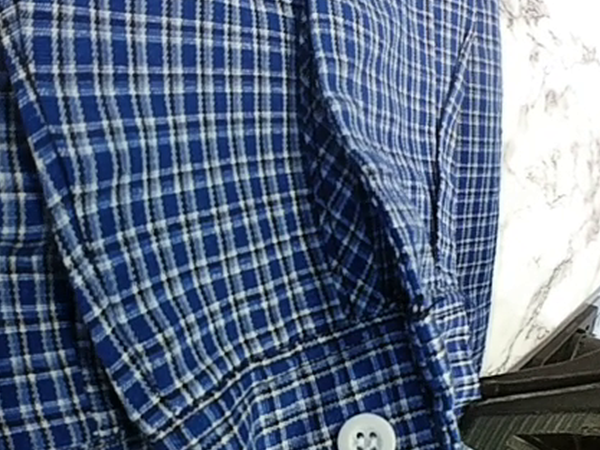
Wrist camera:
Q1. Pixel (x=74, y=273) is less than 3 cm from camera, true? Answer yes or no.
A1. No

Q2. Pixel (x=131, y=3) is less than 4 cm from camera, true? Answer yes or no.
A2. No

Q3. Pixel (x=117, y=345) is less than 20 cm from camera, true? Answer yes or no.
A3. Yes

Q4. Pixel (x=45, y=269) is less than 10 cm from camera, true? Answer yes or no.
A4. Yes

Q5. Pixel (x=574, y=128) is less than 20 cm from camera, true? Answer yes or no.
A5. No

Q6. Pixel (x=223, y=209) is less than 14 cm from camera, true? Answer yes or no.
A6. Yes

